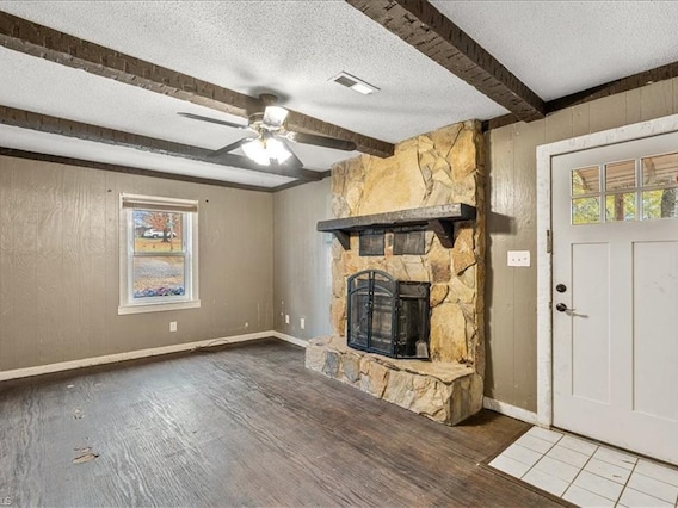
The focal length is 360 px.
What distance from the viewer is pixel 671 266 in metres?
2.18

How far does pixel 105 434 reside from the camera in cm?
261

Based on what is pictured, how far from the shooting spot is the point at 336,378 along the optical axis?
370 cm

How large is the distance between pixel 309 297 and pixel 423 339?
7.06ft

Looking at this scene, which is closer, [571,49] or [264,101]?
[571,49]

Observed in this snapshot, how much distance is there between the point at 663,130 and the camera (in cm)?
220

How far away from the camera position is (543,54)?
2.07 m

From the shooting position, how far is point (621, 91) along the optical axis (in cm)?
237

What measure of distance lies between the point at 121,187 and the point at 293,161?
2.68 meters

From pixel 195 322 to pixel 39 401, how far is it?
2.00m

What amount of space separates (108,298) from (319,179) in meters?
3.06

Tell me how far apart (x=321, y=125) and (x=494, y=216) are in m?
1.67

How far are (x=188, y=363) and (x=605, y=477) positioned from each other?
161 inches

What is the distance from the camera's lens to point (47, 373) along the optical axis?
3982 millimetres

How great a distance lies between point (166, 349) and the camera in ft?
15.9

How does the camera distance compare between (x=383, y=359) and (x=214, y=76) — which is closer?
(x=214, y=76)

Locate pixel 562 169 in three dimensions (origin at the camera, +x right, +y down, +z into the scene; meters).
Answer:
(1.67, -0.63, 2.64)

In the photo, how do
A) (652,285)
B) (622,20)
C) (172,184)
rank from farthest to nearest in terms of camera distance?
(172,184), (652,285), (622,20)

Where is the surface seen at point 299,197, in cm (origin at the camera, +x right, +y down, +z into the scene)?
(-60, -85, 535)

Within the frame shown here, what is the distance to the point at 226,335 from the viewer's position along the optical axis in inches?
212

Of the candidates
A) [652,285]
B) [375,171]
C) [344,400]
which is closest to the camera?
[652,285]

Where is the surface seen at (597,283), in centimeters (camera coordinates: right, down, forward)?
(181, 20, 248)
